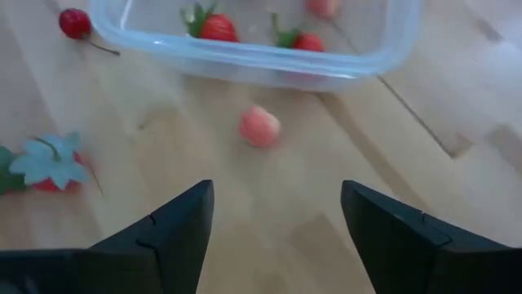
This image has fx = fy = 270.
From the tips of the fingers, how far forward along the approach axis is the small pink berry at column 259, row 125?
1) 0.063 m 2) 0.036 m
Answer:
1
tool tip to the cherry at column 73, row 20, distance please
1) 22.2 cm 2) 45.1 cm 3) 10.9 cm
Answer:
1
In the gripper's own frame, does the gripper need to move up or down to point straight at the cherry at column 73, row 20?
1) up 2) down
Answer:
1
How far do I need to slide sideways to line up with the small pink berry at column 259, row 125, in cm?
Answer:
1.1 cm to the left
